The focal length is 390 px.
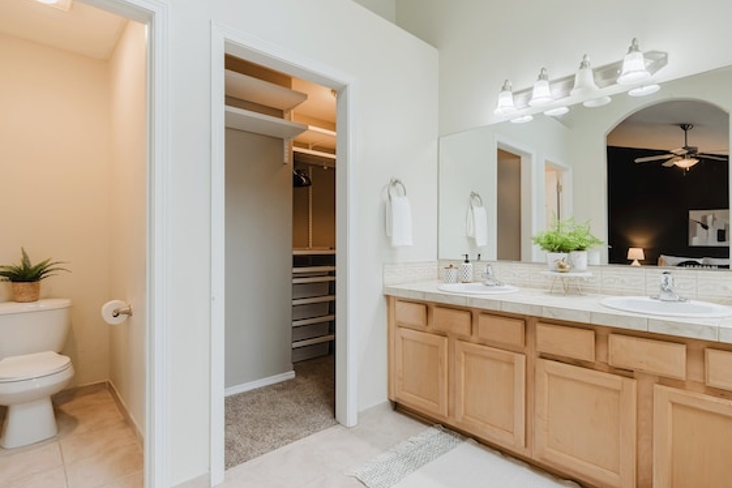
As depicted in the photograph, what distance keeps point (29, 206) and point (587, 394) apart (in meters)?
3.65

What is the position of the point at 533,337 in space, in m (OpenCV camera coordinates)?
(0.82, 0.45, 1.87)

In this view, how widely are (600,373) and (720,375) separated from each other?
0.41 metres

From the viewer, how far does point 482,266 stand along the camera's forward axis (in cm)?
272

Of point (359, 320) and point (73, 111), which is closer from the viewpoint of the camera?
point (359, 320)

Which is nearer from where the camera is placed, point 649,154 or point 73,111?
point 649,154

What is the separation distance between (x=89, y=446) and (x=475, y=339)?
222 centimetres

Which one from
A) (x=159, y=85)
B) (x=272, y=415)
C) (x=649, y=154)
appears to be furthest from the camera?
(x=272, y=415)

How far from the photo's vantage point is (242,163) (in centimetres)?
300

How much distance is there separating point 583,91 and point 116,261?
3.25m

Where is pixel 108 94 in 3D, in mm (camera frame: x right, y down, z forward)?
(-1971, -1151, 3122)

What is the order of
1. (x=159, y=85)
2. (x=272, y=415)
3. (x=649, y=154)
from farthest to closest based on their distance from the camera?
(x=272, y=415)
(x=649, y=154)
(x=159, y=85)

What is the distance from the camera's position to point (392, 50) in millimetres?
2689

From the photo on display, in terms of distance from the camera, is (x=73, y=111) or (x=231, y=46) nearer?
(x=231, y=46)

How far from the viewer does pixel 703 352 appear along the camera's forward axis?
136 centimetres

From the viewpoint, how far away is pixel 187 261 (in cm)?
180

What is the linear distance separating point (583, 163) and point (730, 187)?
2.27 ft

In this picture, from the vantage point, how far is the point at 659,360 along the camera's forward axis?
1.45 metres

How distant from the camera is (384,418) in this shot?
2526 millimetres

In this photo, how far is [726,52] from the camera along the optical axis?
1774 millimetres

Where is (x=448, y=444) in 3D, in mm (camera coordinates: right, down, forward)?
(466, 1124, 2179)

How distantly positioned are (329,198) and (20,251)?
9.23ft

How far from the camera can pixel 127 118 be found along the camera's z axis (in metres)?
2.51
